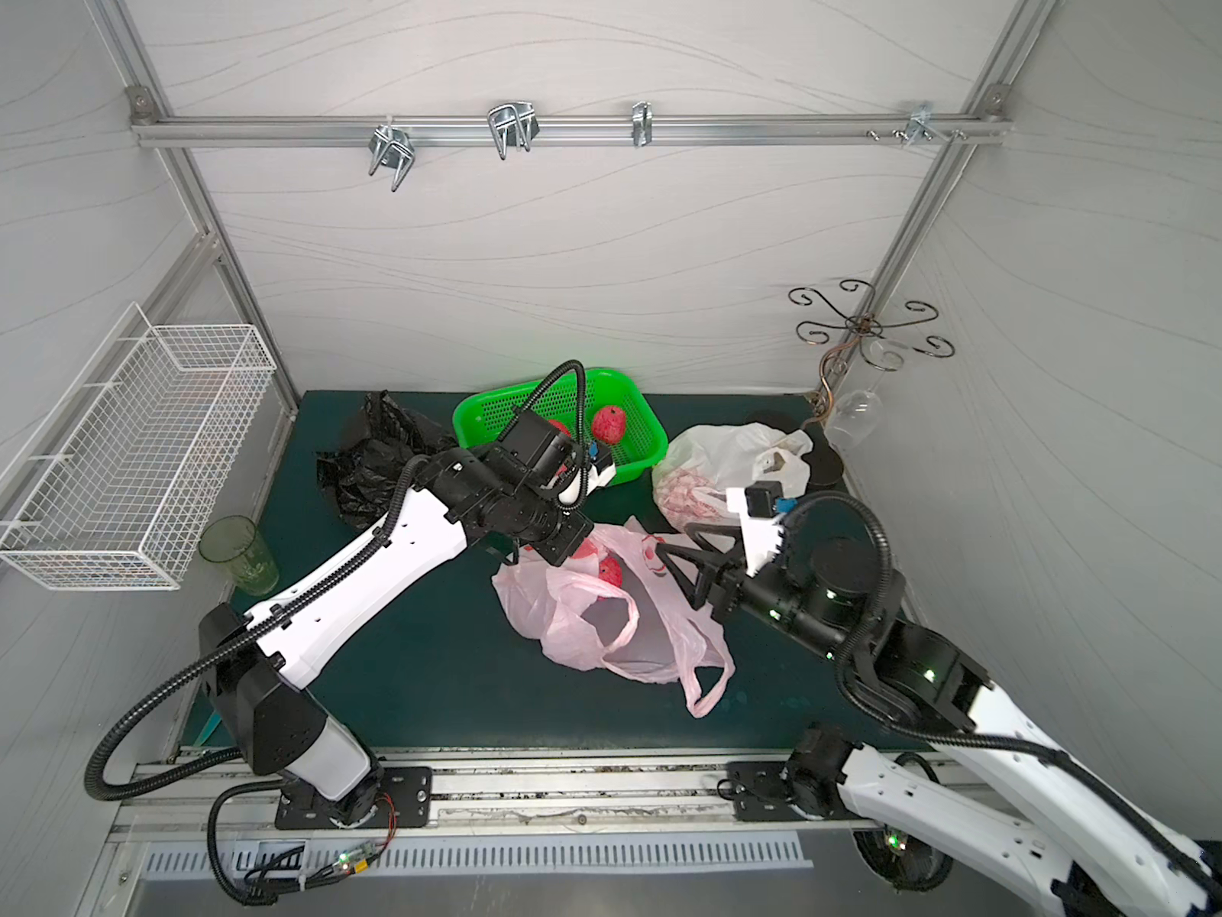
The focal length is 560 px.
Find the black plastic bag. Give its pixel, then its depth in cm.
(384, 446), 97.6 cm
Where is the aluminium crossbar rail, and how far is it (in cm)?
(147, 130), 79.0 cm
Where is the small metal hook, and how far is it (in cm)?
(642, 127), 80.2 cm
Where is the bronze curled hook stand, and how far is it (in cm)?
(882, 348), 83.1 cm
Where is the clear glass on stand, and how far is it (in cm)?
(858, 409), 89.2 cm
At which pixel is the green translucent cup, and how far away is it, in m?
(229, 540), 0.858 m
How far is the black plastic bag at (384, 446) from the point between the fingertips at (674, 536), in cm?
54.7
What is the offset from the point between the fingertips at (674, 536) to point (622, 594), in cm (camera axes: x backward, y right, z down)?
1.9, -6.3, 6.3
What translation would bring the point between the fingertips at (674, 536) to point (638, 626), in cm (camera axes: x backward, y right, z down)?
4.6, -4.9, 9.1
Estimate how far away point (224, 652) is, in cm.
39.9
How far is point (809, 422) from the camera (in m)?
1.07
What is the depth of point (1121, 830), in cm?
41.8
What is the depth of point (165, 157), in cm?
84.6
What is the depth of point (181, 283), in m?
0.85
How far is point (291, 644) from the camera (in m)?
0.42
